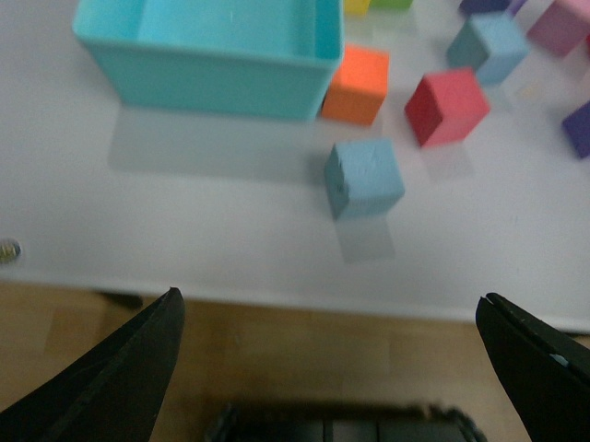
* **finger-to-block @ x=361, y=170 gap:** 25 centimetres
